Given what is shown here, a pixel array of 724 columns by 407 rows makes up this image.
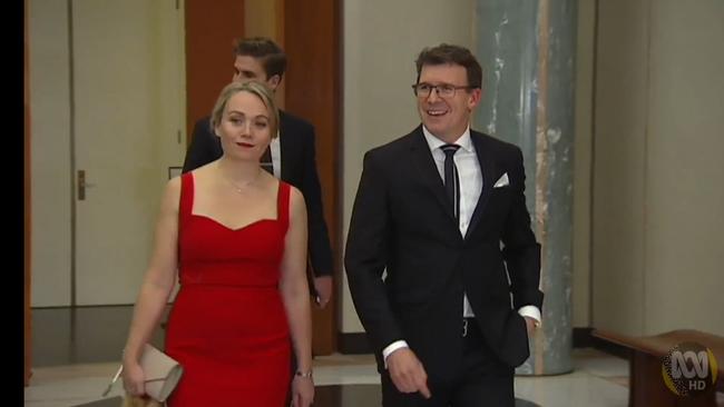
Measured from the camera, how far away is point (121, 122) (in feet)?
33.2

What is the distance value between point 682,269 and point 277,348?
481 cm

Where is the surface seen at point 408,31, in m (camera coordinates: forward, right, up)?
(7.42, 0.33, 1.23)

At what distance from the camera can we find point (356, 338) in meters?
7.54

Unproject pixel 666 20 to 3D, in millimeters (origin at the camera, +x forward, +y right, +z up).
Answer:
(7125, 2083, 1253)

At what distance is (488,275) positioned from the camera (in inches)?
119

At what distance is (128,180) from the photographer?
10188 millimetres

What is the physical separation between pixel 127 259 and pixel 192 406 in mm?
7495

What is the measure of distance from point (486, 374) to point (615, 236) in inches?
196

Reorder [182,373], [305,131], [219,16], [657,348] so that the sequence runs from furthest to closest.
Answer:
[219,16]
[657,348]
[305,131]
[182,373]

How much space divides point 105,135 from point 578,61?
4.74 metres

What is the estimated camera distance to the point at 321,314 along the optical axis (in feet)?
24.5

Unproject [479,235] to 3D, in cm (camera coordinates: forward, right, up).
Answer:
(302, 34, -9)

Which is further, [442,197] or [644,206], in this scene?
[644,206]

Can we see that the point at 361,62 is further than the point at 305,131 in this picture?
Yes

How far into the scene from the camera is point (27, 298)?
6.44 meters

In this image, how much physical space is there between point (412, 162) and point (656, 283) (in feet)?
15.4

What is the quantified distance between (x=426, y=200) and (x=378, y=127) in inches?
176

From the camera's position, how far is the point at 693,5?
23.3 feet

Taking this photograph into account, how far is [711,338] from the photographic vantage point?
5566 mm

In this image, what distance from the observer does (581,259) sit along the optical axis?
7.92m

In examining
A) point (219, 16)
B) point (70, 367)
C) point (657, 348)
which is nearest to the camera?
point (657, 348)

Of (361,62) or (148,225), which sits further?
(148,225)
